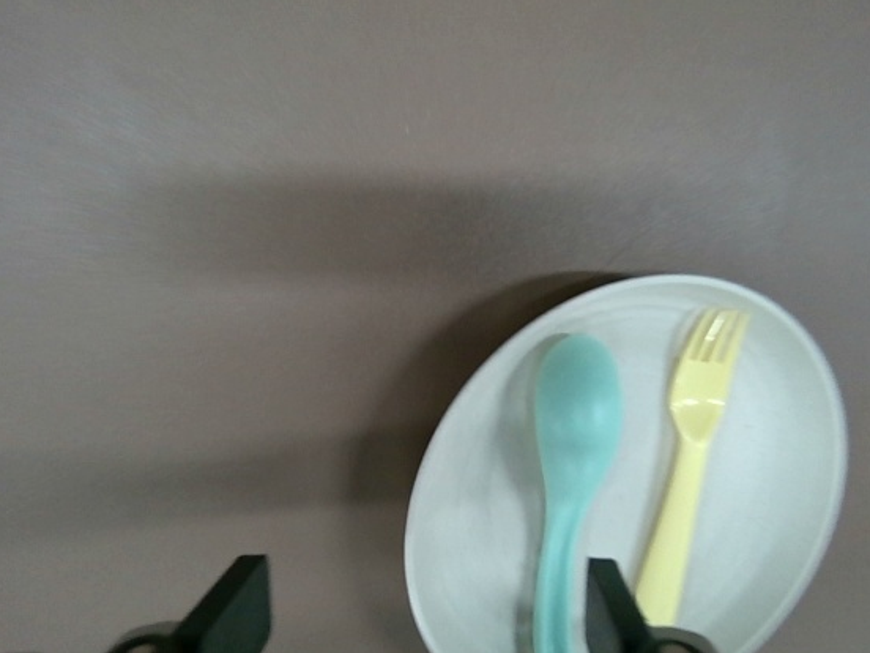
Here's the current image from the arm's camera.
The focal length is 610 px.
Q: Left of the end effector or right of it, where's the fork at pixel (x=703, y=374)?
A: Right
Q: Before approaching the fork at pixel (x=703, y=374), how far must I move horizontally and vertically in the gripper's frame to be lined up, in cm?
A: Right 10.9 cm, up 5.3 cm
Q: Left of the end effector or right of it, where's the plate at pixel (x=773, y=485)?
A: Right
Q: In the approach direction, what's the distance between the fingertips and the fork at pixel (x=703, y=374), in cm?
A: 9.4 cm
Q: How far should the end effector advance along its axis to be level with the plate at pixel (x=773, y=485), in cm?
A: 12.0 cm
